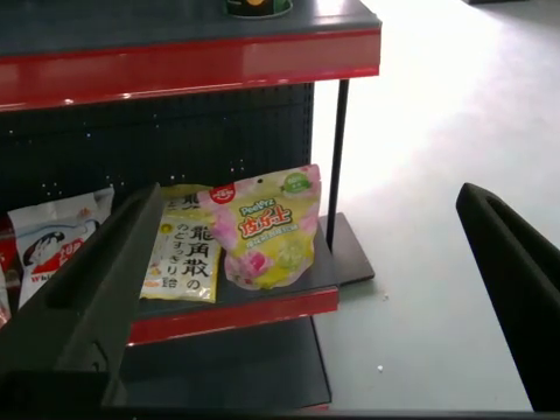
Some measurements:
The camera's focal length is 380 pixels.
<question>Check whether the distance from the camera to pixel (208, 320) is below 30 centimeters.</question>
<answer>No.</answer>
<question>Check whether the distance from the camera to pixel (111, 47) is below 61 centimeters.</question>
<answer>Yes.</answer>
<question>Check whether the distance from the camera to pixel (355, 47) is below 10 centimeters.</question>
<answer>No.</answer>
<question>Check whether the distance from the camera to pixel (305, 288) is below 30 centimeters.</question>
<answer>No.</answer>
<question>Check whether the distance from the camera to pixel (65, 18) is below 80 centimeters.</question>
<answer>Yes.</answer>
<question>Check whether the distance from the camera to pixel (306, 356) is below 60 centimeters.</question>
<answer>No.</answer>
